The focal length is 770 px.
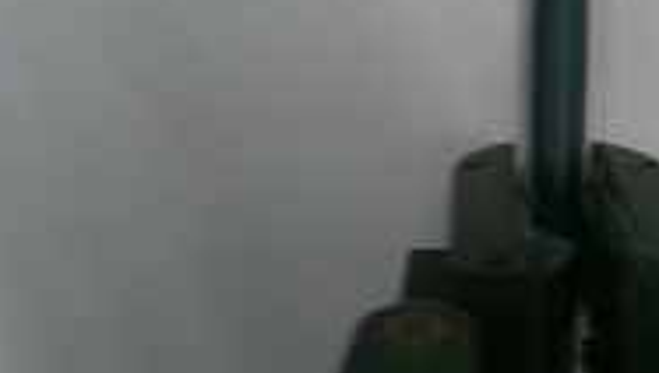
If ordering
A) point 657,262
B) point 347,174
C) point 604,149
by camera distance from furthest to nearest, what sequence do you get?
point 347,174 → point 604,149 → point 657,262

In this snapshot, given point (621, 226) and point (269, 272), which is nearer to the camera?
point (621, 226)

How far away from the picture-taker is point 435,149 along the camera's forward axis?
0.113 meters

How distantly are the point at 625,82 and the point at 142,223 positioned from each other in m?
0.075

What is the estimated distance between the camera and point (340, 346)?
115mm

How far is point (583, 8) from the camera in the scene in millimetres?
106

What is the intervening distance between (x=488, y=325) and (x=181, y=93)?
70 millimetres

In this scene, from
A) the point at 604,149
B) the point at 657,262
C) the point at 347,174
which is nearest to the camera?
the point at 657,262

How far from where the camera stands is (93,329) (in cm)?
12.4

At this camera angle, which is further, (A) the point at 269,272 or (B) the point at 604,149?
(A) the point at 269,272

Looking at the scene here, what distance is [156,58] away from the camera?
12.4 cm

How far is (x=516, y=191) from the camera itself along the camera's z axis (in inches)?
3.30

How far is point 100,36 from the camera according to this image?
0.413 ft

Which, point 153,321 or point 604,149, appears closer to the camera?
point 604,149

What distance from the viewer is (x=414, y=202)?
11.3cm

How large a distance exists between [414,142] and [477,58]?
0.016m

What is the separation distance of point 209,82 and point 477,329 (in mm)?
67

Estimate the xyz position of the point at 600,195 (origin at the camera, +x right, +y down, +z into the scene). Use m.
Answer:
(0.031, 0.001, 0.083)

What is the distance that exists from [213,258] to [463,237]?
0.054 meters

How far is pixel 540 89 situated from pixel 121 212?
0.215 ft

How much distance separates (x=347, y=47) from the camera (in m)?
0.117

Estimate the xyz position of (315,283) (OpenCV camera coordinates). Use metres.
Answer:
(-0.002, 0.014, 0.116)

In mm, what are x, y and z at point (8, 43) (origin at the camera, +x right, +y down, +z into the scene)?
(-48, -22, 129)
